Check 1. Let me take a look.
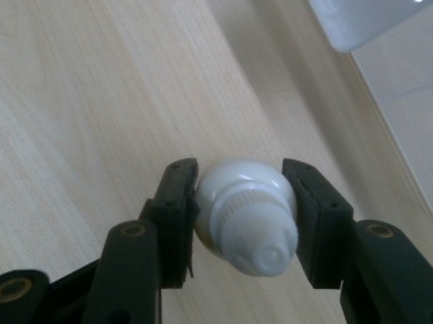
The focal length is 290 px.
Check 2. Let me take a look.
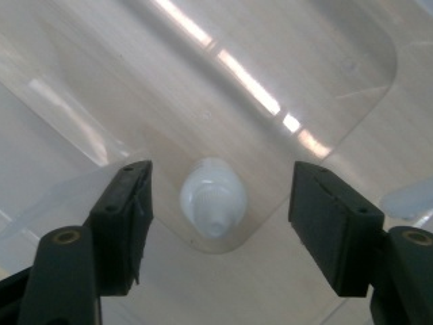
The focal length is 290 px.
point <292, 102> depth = 0.18 m.
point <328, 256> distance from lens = 0.08 m.
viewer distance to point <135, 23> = 0.17 m.
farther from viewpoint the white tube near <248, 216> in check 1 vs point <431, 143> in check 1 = Point <431, 143> in check 1.
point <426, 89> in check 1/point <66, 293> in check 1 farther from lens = Point <426, 89> in check 1.
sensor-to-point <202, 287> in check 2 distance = 0.20 m.
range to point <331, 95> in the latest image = 0.18 m.
